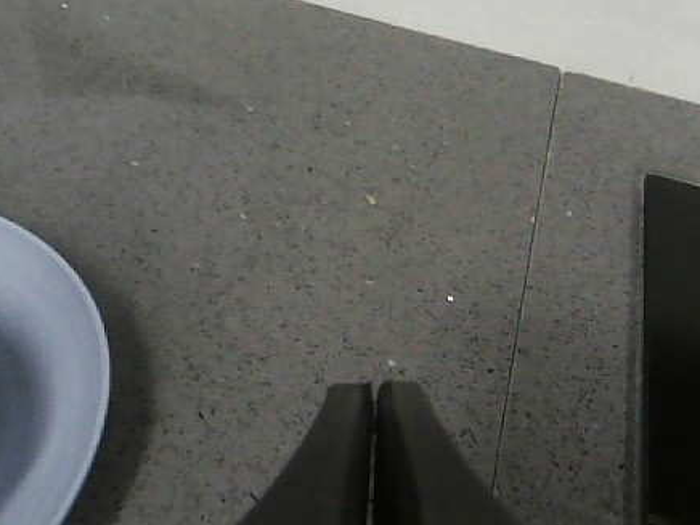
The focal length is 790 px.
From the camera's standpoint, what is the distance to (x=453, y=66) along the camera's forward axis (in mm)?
526

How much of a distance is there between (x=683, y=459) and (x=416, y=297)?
0.134 metres

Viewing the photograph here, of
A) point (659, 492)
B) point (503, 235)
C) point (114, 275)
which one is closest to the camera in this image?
point (659, 492)

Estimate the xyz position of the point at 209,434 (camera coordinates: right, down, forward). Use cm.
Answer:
(-5.5, 6.7, 31.4)

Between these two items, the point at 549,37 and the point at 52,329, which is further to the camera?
the point at 549,37

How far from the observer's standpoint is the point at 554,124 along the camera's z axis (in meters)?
0.492

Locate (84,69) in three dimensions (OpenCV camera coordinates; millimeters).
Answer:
(-157, -114, 474)

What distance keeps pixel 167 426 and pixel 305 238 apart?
122mm

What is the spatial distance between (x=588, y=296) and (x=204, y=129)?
8.95 inches

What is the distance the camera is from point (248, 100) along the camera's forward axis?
1.549 ft

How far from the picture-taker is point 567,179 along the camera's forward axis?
1.496 ft

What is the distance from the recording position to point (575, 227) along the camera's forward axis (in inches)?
16.81

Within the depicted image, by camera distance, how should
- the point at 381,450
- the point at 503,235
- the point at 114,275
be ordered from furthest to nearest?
the point at 503,235 → the point at 114,275 → the point at 381,450

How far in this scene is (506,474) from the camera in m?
0.317

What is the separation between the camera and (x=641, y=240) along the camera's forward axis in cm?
42.5

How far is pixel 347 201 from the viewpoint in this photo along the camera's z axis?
420 millimetres

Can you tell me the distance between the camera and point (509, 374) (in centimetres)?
35.2

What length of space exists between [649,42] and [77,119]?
35.8cm

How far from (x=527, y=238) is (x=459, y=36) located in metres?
0.195

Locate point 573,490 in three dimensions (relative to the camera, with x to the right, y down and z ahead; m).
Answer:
(0.089, 0.091, 0.316)

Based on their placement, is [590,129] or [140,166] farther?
[590,129]

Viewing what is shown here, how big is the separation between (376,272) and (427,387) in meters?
0.069
